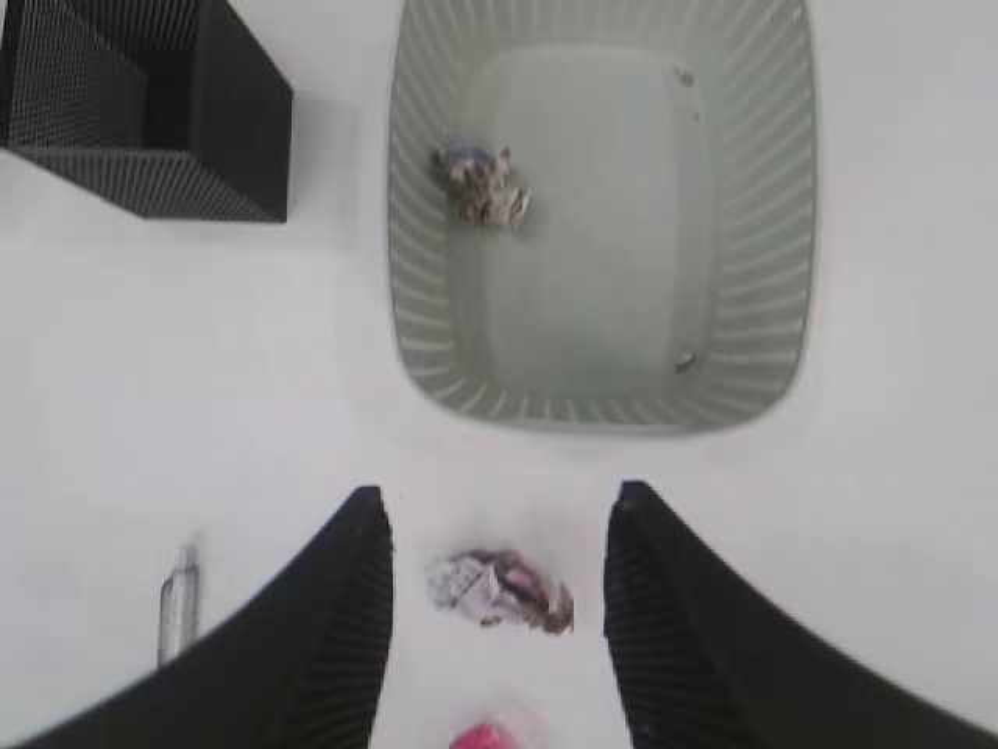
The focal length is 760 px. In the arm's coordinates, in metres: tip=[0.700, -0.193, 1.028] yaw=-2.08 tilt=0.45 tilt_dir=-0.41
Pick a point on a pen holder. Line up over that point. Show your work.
Pen holder: pixel (150, 102)
Going straight down, the gripper lands at: (507, 425)
Gap right in the picture ≈ -0.175 m
Gap up in the picture ≈ 0.151 m
Picture right, in the arm's axes = (cos(yaw), sin(yaw)) = (cos(-2.08), sin(-2.08)) = (-0.487, -0.873)
Picture up, in the arm's axes = (-sin(yaw), cos(yaw)) = (0.873, -0.487)
Move = gap right × picture right + gap up × picture up = -0.175 × (-0.487, -0.873) + 0.151 × (0.873, -0.487) = (0.217, 0.079) m
Target = tip + move = (0.700, -0.193) + (0.217, 0.079) = (0.917, -0.114) m
Distance to move = √(0.217² + 0.079²) = 0.231 m
Lined up already (within 0.02 m)? 0.231 ≥ 0.02, so no
